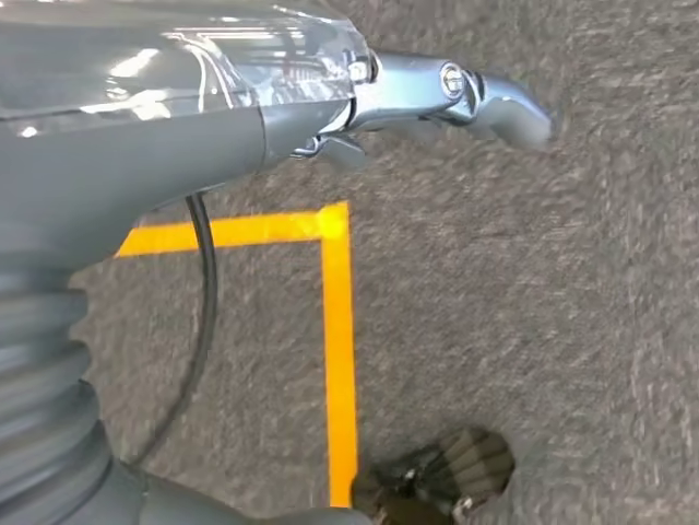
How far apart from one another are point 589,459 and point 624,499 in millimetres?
63

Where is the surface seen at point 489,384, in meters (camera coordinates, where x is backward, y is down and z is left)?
(-0.624, 0.165, -0.190)

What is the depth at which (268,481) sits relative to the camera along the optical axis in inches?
26.63

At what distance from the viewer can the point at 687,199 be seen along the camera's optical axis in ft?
1.926

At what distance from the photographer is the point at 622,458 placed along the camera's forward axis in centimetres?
57.7

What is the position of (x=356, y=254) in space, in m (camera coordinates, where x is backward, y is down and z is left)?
(-0.678, -0.012, -0.012)

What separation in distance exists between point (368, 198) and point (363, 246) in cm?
7.0

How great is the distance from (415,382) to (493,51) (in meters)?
0.484

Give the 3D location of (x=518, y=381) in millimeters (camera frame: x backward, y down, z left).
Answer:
(-616, 159, -227)

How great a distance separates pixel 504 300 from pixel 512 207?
0.129 m

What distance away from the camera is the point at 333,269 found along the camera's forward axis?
683mm

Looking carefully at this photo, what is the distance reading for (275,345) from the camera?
69.1 cm

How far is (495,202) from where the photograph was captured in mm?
643

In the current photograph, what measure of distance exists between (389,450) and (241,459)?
0.699ft

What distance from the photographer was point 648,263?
591mm

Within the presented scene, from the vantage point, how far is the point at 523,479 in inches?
23.68

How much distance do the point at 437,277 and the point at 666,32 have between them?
1.539 ft

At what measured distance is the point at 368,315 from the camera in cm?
66.7
